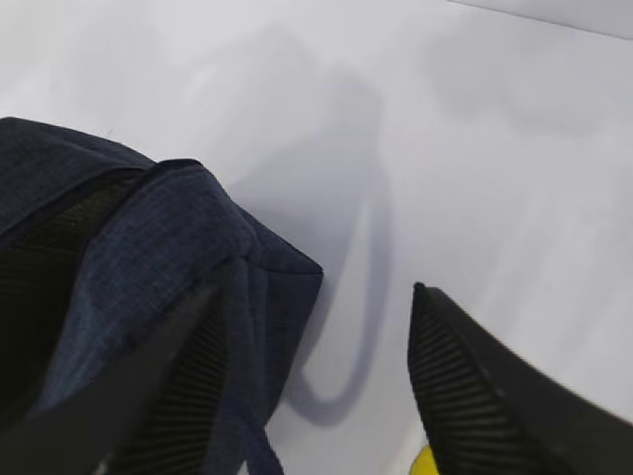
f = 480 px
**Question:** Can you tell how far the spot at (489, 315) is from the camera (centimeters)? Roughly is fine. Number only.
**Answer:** 29

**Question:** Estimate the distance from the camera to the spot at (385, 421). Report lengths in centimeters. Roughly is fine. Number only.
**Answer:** 29

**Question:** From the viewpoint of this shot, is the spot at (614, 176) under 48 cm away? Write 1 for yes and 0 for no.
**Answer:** 1

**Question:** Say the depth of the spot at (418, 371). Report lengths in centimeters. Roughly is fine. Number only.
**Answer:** 11

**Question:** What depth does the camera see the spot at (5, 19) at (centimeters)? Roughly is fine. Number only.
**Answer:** 55

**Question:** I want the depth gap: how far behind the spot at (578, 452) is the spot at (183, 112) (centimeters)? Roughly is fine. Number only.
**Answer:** 36

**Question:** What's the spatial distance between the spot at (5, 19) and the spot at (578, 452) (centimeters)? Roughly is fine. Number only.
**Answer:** 68

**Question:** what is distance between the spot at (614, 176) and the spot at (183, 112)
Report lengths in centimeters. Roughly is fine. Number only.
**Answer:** 33

